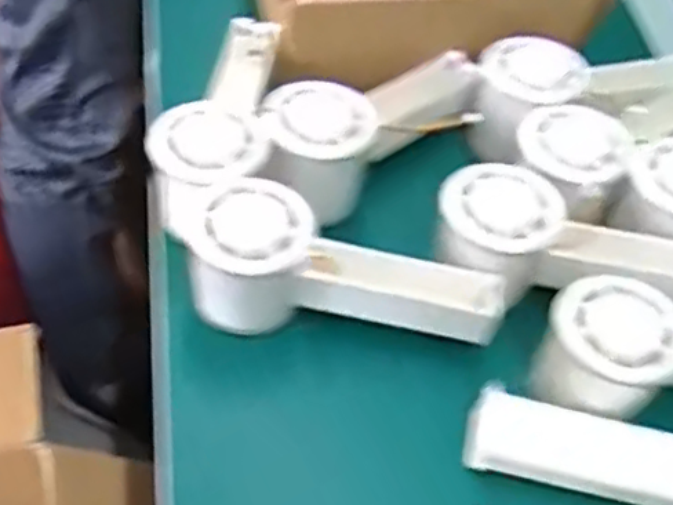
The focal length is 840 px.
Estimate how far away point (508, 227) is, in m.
0.40
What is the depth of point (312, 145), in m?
0.42
